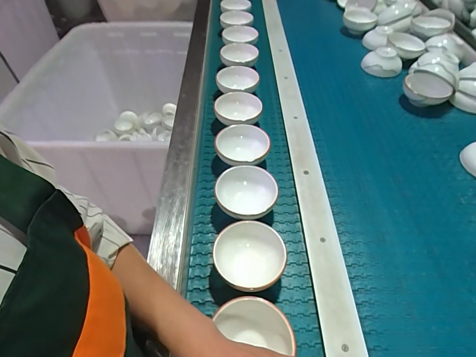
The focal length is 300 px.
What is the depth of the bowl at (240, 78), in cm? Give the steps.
Opposite edges: (215, 79), (259, 78)
Real span ≈ 11.2 cm
Span in pixels = √((259 - 215)² + (79 - 78)²) = 44 px
Depth = focal length × real span / span in pixels = 300 × 11.2 / 44 = 76.4 cm
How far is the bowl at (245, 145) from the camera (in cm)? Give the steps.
Opposite edges: (214, 145), (270, 145)
Real span ≈ 11.4 cm
Span in pixels = 270 - 214 = 56 px
Depth = focal length × real span / span in pixels = 300 × 11.4 / 56 = 61.1 cm
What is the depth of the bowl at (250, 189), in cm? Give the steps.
Opposite edges: (214, 192), (278, 192)
Real span ≈ 11.4 cm
Span in pixels = 278 - 214 = 64 px
Depth = focal length × real span / span in pixels = 300 × 11.4 / 64 = 53.4 cm
